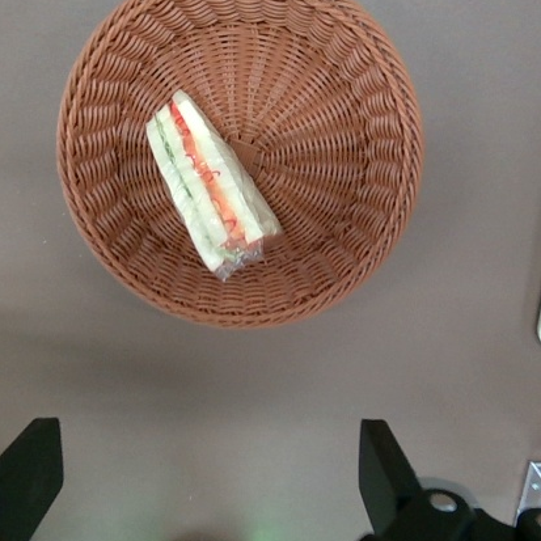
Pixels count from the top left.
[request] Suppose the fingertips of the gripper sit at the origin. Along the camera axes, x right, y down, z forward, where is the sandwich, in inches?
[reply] -0.7, -3.9, 8.1
